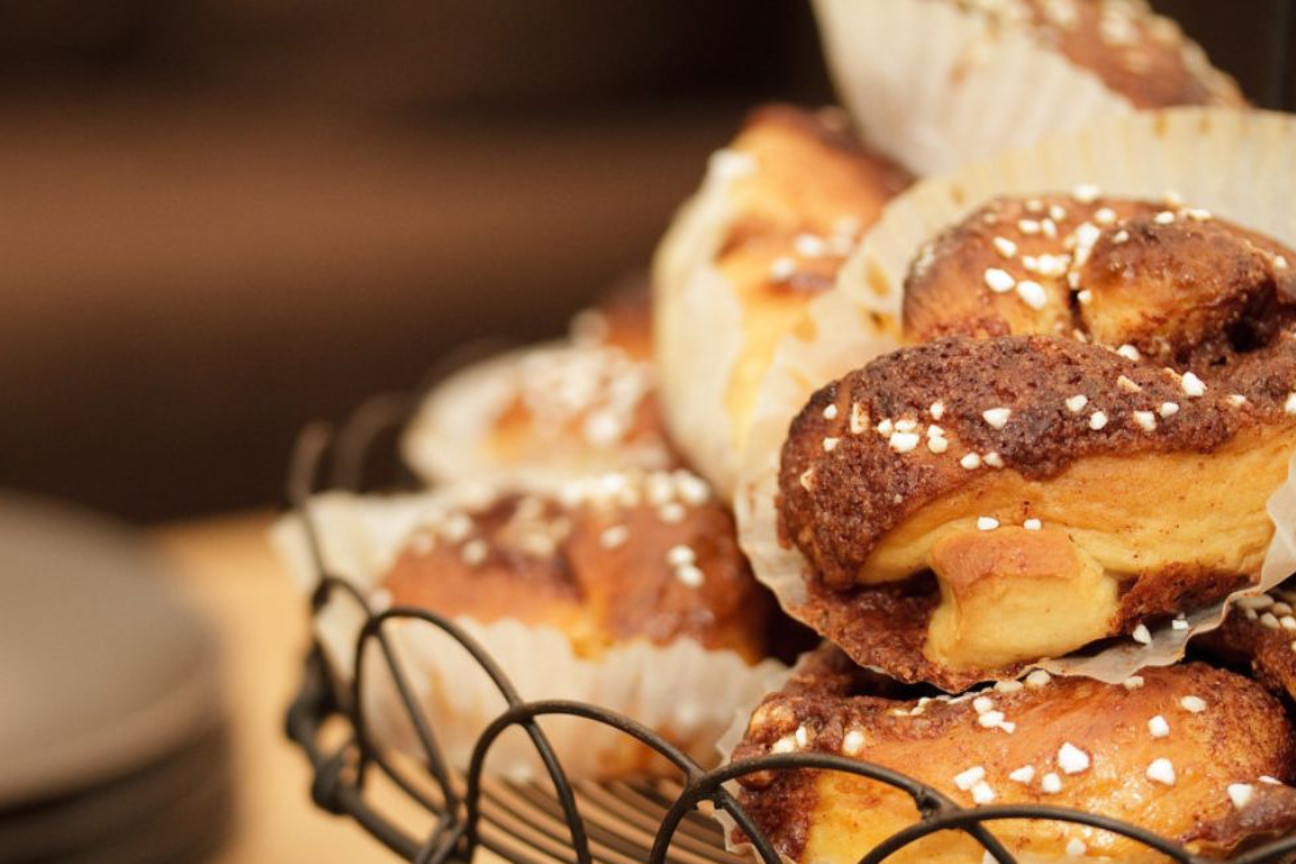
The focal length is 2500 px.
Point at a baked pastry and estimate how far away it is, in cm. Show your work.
Pixel: (550, 615)
Edge pixels: (300, 580), (766, 639)
Apparent size = sqrt((766 - 300)^2 + (639 - 580)^2) = 470 px
Physical size: about 8.7 cm
Distance from the camera = focal length * physical size / apparent size = 2500 * 8.7 / 470 = 46.3 cm
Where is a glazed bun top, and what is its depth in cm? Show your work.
Pixel: (592, 563)
Edge pixels: (400, 554), (750, 572)
Apparent size = sqrt((750 - 400)^2 + (572 - 554)^2) = 350 px
Physical size: about 6.5 cm
Distance from the camera = focal length * physical size / apparent size = 2500 * 6.5 / 350 = 46.4 cm
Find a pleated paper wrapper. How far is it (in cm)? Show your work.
Pixel: (702, 322)
Edge pixels: (702, 472), (711, 155)
Apparent size = sqrt((711 - 702)^2 + (472 - 155)^2) = 317 px
Physical size: about 5.9 cm
Distance from the camera = focal length * physical size / apparent size = 2500 * 5.9 / 317 = 46.5 cm
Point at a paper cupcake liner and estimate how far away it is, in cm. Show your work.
Pixel: (522, 655)
Edge pixels: (278, 548), (714, 736)
Apparent size = sqrt((714 - 278)^2 + (736 - 548)^2) = 475 px
Physical size: about 8.6 cm
Distance from the camera = focal length * physical size / apparent size = 2500 * 8.6 / 475 = 45.3 cm
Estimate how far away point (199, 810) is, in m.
0.546
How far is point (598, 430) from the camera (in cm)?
53.3
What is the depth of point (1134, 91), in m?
0.451
